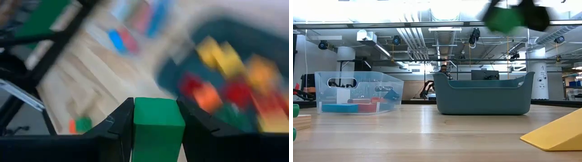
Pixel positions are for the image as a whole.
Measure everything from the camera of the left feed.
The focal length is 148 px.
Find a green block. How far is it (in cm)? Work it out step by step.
Pixel: (158, 130)
Edge pixels: (133, 129), (183, 132)
Apparent size = √((183 - 133)² + (132 - 129)²) = 50 px
Real size ≈ 2.8 cm
Depth = focal length · real size / apparent size = 148 · 2.8 / 50 = 8.3 cm
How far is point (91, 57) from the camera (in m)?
0.437
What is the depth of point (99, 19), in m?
0.486
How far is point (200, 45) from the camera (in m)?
0.257
